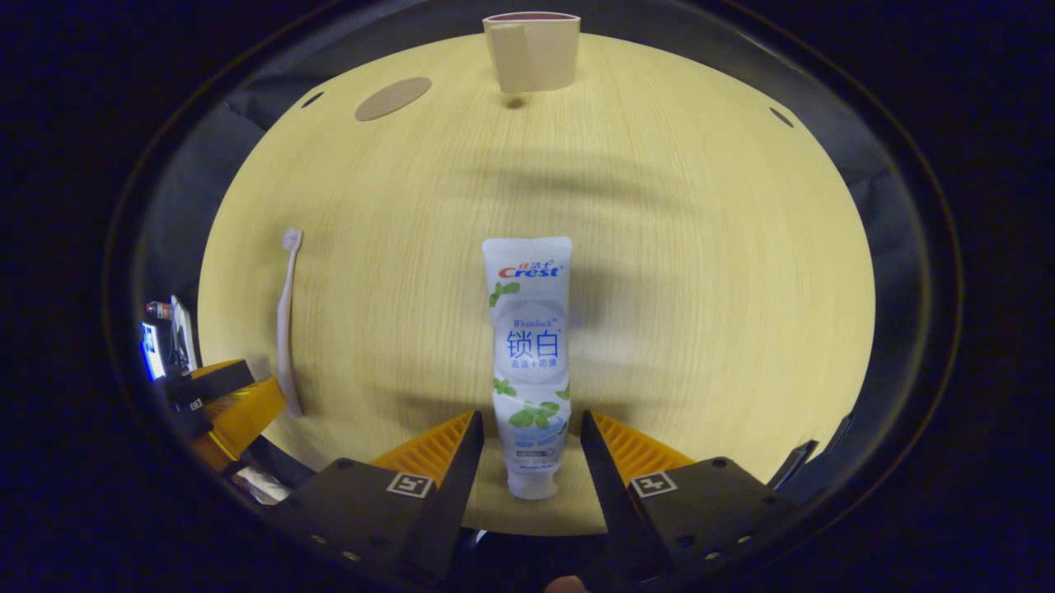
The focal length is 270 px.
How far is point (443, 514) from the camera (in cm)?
6.6
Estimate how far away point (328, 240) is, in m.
0.14
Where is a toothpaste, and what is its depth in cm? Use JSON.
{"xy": [529, 362], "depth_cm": 11.4}
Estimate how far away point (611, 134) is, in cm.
13.7
